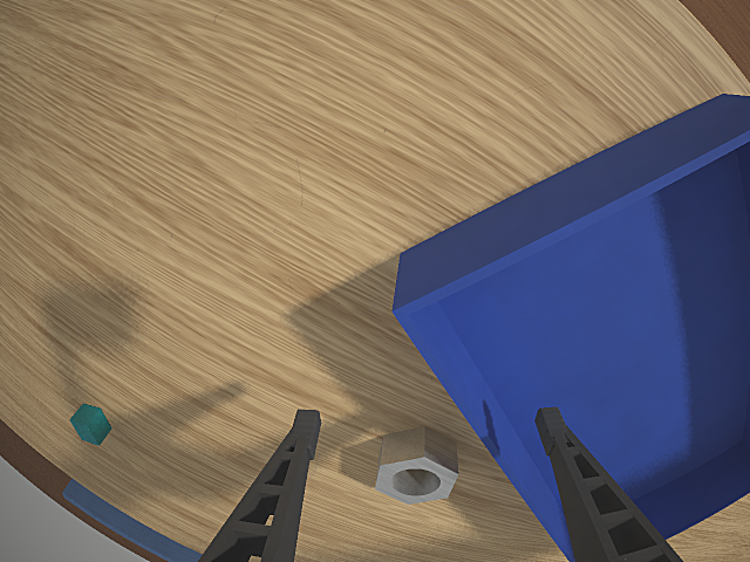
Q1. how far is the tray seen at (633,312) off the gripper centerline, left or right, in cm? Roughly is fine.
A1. 9 centimeters right

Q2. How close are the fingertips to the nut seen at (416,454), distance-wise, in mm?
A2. ~56 millimeters

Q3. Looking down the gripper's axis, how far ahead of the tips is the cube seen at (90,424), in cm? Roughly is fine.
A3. ~4 centimeters

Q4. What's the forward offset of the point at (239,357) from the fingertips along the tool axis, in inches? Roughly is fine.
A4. ~2 inches

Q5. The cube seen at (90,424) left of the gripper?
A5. yes

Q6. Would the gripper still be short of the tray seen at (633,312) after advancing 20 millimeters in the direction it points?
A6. yes

